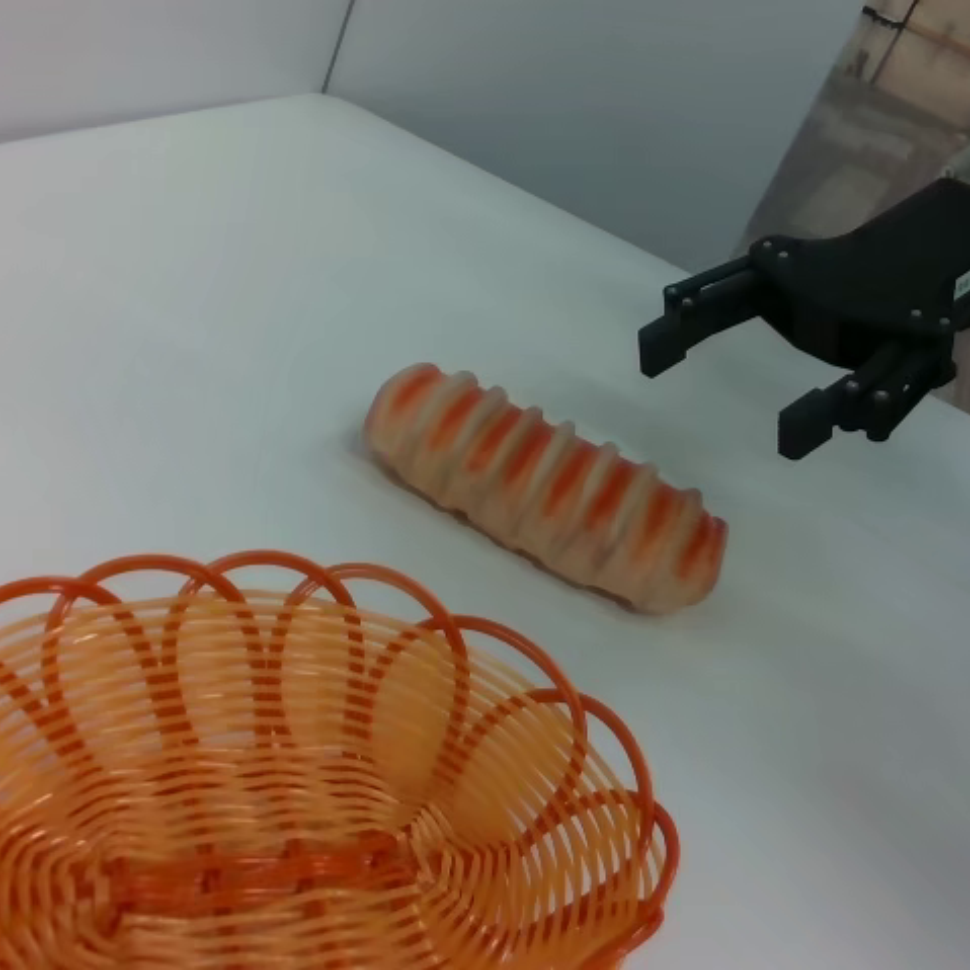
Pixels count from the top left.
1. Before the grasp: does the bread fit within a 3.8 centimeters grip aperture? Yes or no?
No
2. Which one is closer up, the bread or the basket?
The basket
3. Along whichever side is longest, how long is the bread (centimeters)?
13.8 centimeters
